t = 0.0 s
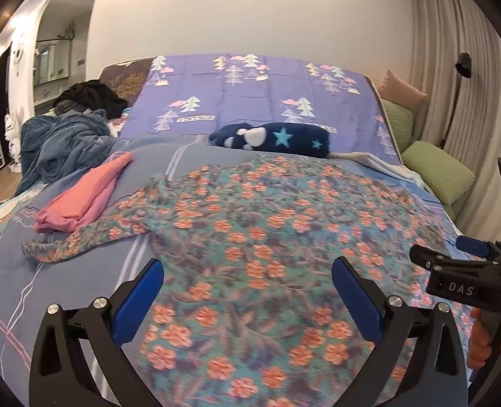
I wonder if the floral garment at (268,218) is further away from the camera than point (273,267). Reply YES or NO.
YES
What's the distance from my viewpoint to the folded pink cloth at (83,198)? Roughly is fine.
33 centimetres
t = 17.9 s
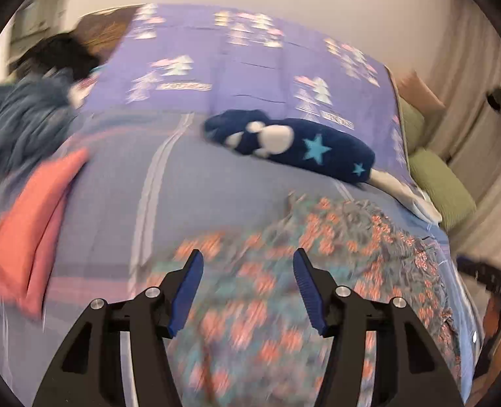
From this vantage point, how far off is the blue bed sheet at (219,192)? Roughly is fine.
25 centimetres
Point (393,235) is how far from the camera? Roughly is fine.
28 centimetres
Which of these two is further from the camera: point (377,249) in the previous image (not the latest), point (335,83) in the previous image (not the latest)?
Point (335,83) in the previous image (not the latest)
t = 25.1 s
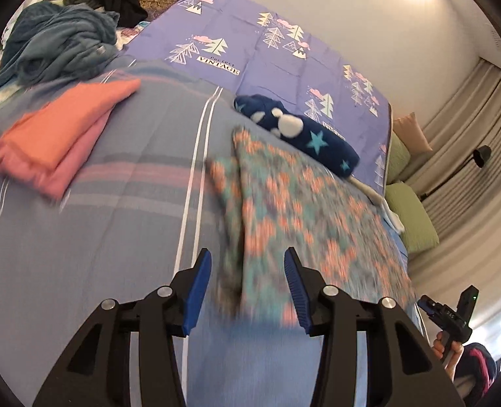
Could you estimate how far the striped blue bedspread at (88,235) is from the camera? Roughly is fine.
14 centimetres
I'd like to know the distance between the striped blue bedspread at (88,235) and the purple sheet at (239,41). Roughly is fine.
96 centimetres
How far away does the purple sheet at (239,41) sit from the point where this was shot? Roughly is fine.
71 centimetres
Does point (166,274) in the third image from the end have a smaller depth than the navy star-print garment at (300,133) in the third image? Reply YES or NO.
YES
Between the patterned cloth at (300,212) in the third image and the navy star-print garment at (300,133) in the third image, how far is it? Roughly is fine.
28 centimetres
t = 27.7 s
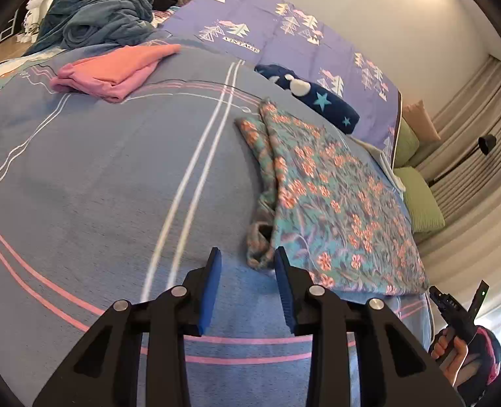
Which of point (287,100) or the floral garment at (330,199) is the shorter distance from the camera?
The floral garment at (330,199)
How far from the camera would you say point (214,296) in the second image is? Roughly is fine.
15 centimetres
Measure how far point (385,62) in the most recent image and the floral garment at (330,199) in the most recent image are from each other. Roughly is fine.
156 centimetres
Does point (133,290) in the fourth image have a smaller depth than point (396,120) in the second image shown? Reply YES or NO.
YES
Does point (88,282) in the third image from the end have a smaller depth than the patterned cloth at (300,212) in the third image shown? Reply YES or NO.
YES
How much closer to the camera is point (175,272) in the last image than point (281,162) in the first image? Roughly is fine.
31 centimetres
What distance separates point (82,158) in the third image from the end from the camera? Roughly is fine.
27 centimetres
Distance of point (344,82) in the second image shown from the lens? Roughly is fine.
78 centimetres
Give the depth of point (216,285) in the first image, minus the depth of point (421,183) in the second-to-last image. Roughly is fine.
-101 centimetres
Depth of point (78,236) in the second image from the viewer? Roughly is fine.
19 centimetres
